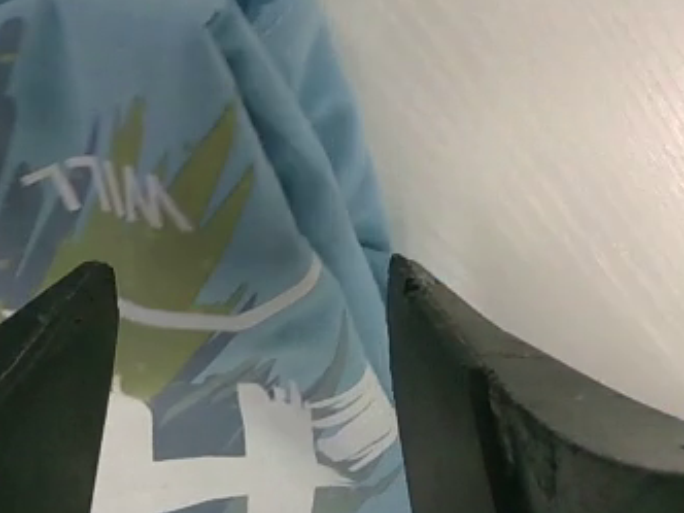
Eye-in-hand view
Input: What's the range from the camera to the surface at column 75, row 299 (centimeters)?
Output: Somewhere near 11.7cm.
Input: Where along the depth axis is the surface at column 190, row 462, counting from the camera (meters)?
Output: Estimated at 0.226m.
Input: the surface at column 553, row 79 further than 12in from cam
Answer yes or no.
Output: No
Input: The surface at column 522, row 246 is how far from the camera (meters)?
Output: Close to 0.203m.
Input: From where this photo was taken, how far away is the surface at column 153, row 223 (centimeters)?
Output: Around 15.7cm.
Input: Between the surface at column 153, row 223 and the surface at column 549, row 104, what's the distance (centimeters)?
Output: Estimated: 8.7cm.
